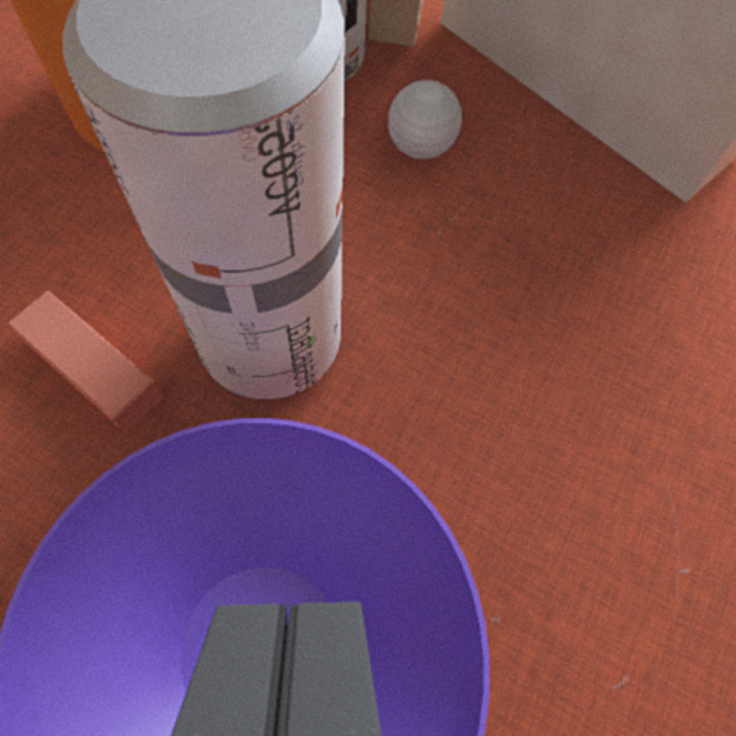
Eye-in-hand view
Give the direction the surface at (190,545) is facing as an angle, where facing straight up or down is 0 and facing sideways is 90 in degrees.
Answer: 43
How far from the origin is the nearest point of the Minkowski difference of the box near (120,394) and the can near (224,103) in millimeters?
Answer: 18
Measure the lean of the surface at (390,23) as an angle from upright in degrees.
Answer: 0
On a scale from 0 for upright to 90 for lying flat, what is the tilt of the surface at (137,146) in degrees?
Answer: 0
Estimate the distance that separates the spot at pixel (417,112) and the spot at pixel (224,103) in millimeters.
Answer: 161
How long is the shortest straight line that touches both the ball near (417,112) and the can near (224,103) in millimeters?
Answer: 72
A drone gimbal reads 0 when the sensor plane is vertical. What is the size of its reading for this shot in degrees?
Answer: 65
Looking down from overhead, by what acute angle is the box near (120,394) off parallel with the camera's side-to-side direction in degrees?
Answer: 39
